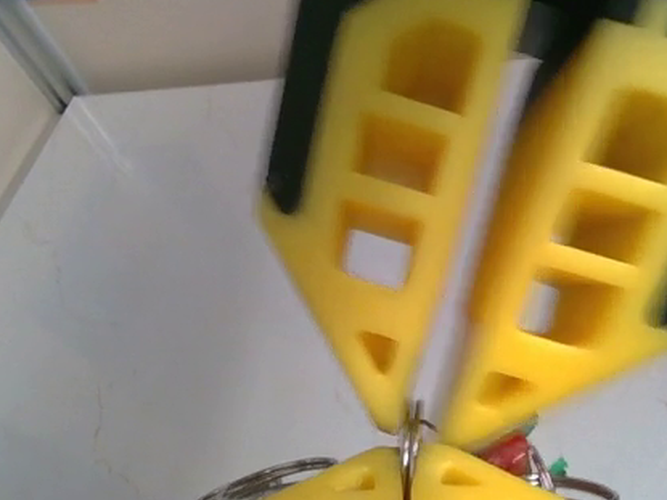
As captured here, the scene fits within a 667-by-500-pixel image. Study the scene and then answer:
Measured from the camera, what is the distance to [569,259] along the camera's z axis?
0.077m

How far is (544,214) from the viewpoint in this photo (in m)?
0.076

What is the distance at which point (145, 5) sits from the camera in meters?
0.774

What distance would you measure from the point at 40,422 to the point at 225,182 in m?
0.289

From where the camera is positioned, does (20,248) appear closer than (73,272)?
No

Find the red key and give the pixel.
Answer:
(513,454)

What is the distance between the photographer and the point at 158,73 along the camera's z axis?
0.858 meters

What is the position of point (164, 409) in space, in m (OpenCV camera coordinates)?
(-0.142, 0.135, 0.553)

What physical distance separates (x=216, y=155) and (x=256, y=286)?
7.85 inches

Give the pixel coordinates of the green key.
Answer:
(556, 468)

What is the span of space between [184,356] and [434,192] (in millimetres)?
531

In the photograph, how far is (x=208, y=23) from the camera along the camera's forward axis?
0.777m

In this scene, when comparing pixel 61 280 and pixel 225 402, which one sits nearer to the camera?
pixel 225 402

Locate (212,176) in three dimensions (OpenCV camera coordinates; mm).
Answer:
(-131, -82, 711)

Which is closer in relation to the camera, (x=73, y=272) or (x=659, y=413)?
(x=659, y=413)

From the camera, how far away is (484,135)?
0.249ft

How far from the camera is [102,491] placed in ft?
1.716

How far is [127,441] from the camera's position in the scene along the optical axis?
0.543 meters

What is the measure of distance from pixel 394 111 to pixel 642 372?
1.490 feet
